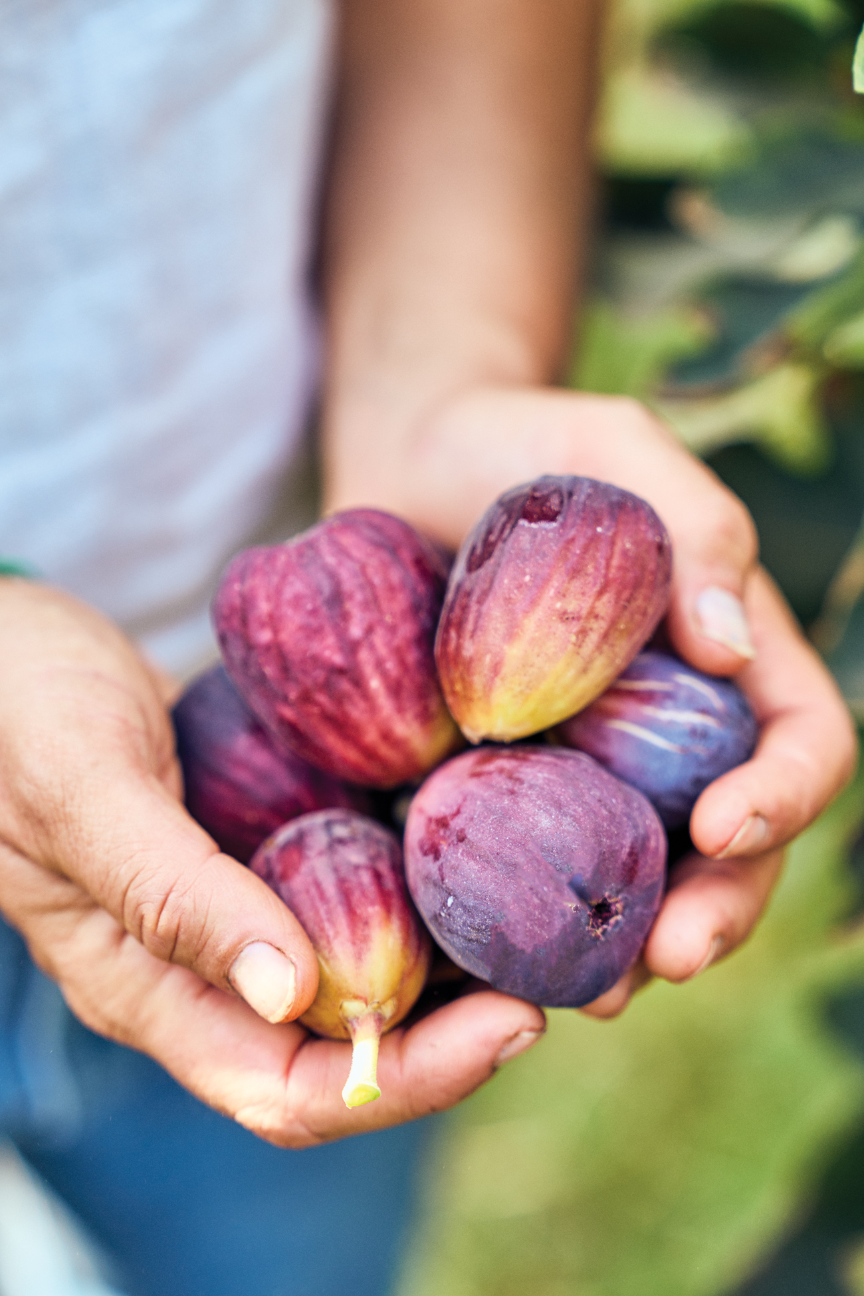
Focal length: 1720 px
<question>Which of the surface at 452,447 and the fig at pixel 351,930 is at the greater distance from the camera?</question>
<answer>Looks like the surface at 452,447.</answer>
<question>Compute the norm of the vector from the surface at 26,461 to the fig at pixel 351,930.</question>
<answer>Around 0.188 m, point to point.</answer>
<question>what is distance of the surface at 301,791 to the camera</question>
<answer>It's 0.416 m away.</answer>
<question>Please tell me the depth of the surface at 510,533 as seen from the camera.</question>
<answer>I'd estimate 0.387 m.</answer>
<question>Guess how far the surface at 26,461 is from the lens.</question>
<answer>Estimated at 0.483 m.</answer>
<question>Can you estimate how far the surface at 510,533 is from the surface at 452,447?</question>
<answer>0.106 m or so.</answer>
